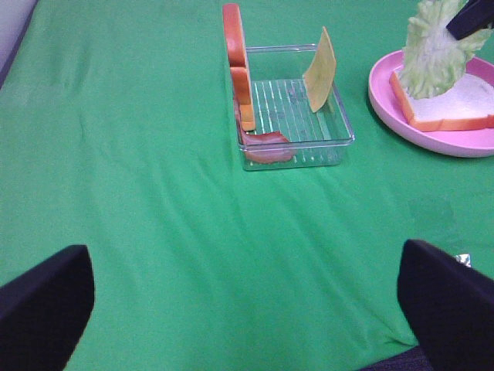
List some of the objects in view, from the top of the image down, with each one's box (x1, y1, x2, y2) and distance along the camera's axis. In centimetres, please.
bread slice: [222, 3, 255, 131], 41.9 cm
yellow cheese slice: [303, 27, 337, 112], 52.6 cm
clear plastic basket: [235, 44, 354, 171], 49.7 cm
pink plate: [368, 50, 494, 157], 48.4 cm
bread slice: [390, 71, 494, 131], 49.8 cm

